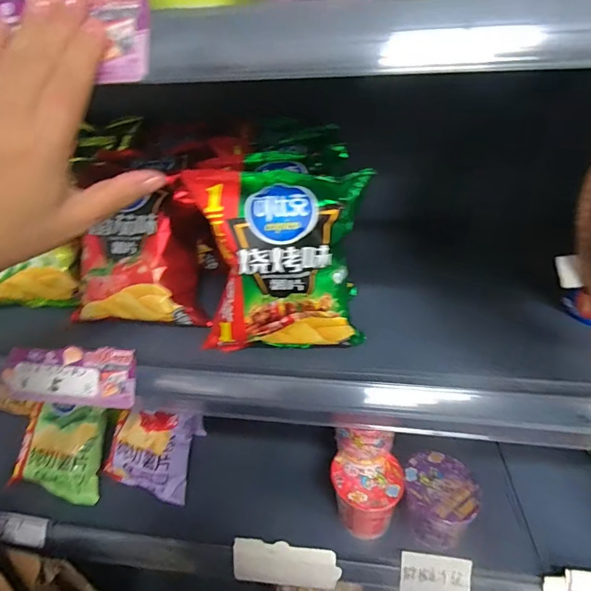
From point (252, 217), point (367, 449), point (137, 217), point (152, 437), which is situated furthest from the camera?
point (152, 437)

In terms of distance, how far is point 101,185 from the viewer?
229 millimetres

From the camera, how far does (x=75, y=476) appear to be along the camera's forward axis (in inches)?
25.73

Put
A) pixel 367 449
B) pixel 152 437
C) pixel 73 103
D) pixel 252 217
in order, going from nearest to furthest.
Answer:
pixel 73 103
pixel 252 217
pixel 367 449
pixel 152 437

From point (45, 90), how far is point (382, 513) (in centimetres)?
59.5

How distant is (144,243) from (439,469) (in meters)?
0.496

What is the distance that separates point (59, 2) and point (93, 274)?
273 mm

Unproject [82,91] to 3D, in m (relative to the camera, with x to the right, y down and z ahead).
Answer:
(-0.119, -0.114, 0.209)

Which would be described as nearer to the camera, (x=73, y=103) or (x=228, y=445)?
(x=73, y=103)

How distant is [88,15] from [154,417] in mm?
575

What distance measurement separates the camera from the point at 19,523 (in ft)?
2.123

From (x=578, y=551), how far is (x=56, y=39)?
2.845 ft

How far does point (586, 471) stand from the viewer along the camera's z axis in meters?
0.690

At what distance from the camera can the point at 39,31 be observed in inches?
8.29

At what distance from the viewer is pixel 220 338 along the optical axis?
0.392 m

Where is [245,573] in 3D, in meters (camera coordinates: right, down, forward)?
(-0.072, 0.384, 0.601)

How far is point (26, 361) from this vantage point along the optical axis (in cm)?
41.8

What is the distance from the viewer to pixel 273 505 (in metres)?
0.735

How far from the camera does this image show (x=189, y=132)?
0.535 m

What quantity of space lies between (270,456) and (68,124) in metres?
0.681

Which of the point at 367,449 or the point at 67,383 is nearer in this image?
the point at 67,383

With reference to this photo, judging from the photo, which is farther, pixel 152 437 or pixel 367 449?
pixel 152 437

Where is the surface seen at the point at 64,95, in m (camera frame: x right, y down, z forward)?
(-0.125, -0.108, 0.202)
